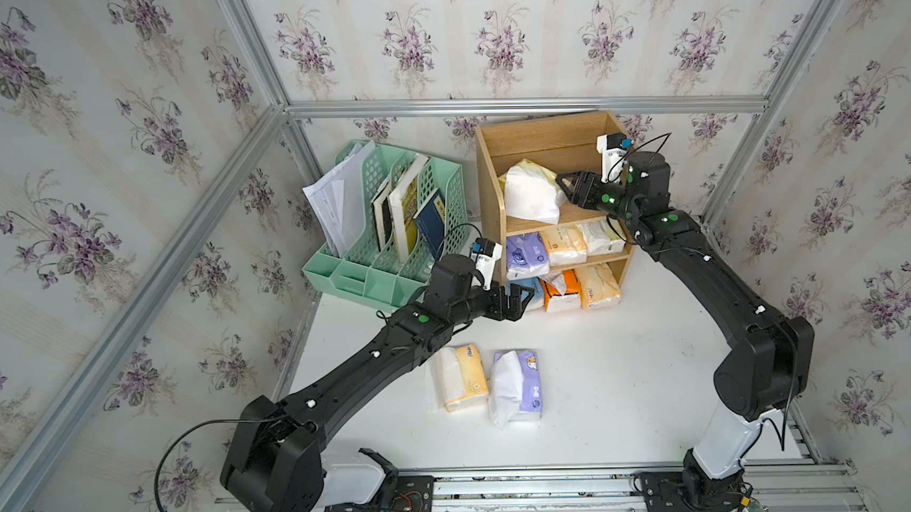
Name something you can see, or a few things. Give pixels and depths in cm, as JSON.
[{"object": "dark blue book", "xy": [430, 220], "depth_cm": 102.2}, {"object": "yellow cover book", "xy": [404, 199], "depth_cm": 91.4}, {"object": "white cover book", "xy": [382, 203], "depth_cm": 97.4}, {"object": "white paper stack", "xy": [338, 199], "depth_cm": 93.1}]
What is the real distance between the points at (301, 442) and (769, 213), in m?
1.12
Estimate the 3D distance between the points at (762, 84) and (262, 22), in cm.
115.0
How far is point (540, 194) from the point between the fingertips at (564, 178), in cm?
7.1
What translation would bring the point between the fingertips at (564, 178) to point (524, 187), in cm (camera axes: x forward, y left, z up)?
-3.6, 8.4, -2.5
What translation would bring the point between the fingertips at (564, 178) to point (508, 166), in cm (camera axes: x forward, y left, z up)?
-1.5, 11.6, 2.2
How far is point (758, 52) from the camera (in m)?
0.89
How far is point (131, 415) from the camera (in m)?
0.60
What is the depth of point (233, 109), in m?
0.81
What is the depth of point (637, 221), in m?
0.64
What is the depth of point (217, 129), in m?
0.77
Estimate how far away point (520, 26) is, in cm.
85.7
